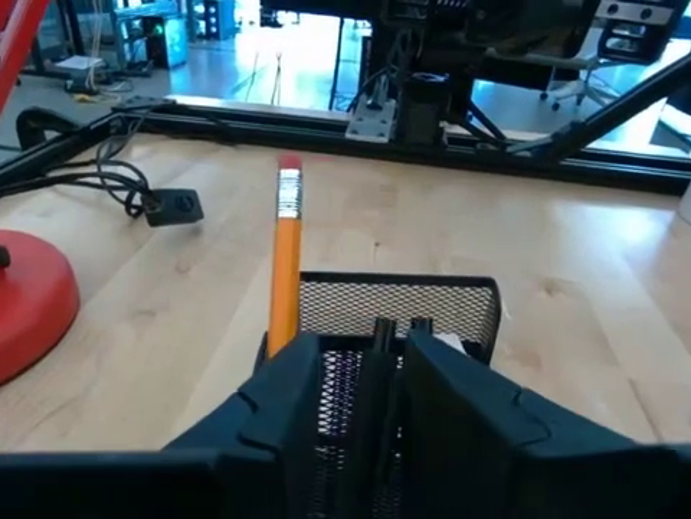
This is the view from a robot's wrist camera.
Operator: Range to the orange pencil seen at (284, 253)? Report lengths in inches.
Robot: 5.9 inches.
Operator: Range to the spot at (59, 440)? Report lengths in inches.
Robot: 8.1 inches.
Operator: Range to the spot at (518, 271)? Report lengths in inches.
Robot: 13.9 inches.
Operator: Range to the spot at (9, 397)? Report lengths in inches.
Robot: 8.7 inches.
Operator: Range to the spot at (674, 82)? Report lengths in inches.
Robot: 17.7 inches.
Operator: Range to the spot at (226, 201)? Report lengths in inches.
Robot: 15.9 inches.
